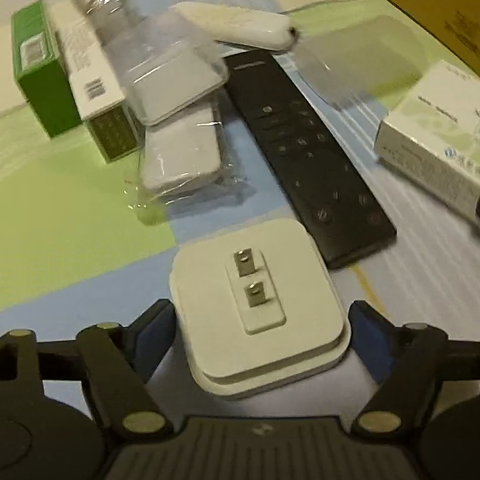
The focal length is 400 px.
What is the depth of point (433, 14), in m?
0.268
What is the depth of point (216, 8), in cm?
28.8
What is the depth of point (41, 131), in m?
0.243
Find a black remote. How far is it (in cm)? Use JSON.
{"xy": [336, 207], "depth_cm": 18.2}
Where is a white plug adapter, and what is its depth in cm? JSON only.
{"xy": [261, 314], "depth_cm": 13.2}
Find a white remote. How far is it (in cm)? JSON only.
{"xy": [231, 24], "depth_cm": 27.2}
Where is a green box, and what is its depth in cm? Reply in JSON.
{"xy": [39, 70], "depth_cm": 20.1}
